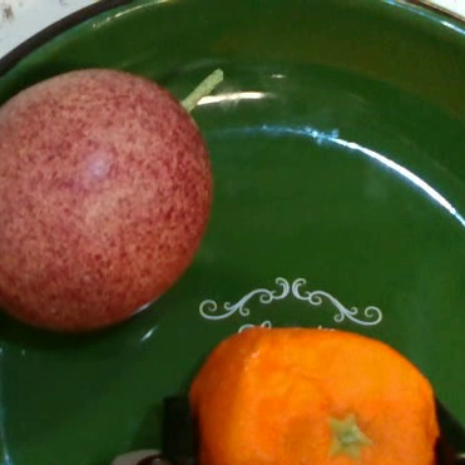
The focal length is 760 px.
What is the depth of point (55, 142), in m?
0.168
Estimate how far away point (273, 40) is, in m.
0.226
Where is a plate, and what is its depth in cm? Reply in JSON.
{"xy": [386, 187], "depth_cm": 23.5}
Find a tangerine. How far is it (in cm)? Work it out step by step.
Position in the image: (322, 439)
Edges: (198, 439), (438, 439)
Span in the image = 438 - 198 = 240 px
True span ≈ 4.9 cm
Distance from the camera = focal length * true span / span in the image = 760 * 4.9 / 240 = 15.5 cm
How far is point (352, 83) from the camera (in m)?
0.232
